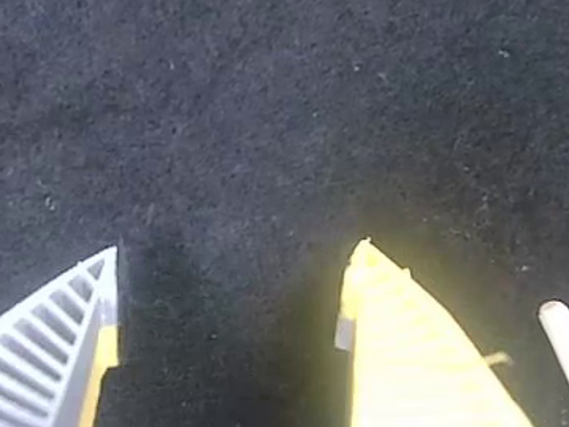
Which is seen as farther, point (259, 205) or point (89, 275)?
point (259, 205)

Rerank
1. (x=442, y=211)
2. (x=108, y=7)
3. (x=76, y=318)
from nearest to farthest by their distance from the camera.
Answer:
(x=76, y=318) → (x=108, y=7) → (x=442, y=211)

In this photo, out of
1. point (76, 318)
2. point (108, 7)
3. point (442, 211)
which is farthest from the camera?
point (442, 211)

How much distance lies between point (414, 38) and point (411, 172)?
0.084ft

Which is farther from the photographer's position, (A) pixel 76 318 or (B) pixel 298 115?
(B) pixel 298 115

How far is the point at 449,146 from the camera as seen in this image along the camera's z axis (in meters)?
0.146

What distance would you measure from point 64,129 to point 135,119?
13mm

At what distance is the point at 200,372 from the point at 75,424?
0.162 feet

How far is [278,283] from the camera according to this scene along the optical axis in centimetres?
14.2

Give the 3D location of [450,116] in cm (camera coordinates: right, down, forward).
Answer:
(3.2, -1.9, 14.5)

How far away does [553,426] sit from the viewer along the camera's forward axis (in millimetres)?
163

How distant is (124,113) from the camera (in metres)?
0.129

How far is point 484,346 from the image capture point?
155mm

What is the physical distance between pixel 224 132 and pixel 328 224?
0.090 ft

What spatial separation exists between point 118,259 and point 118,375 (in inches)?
0.93

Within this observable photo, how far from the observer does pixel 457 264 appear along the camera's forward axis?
15.1cm

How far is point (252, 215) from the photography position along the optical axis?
0.453 feet

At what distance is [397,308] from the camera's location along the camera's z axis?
11.1 centimetres

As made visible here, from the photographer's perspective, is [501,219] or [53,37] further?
[501,219]

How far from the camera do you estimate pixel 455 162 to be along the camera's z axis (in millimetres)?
147

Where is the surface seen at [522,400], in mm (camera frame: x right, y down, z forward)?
(49, 39, 160)

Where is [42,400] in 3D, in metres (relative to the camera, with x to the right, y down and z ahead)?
(-0.030, 0.023, 0.089)

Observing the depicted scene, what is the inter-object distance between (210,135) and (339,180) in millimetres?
27
